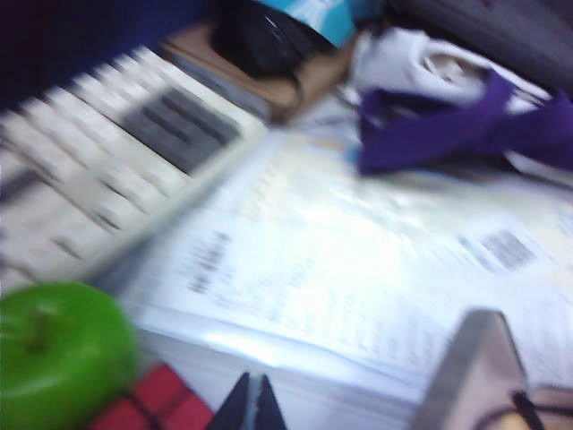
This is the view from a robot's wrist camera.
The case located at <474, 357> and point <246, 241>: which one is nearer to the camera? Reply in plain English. Depth-wise, of the case located at <474, 357> and point <246, 241>, the nearer is the case located at <474, 357>.
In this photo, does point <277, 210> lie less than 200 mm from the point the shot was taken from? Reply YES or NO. NO
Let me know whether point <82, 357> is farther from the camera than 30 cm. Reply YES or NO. NO
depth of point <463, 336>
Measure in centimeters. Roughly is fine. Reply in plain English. Point <463, 336> appears at a camera distance of 19 cm.
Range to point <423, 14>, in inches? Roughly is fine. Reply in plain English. Point <423, 14> is at a depth of 15 in.
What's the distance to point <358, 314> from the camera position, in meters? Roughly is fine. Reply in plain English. Point <358, 314> sits 0.25 m from the camera.
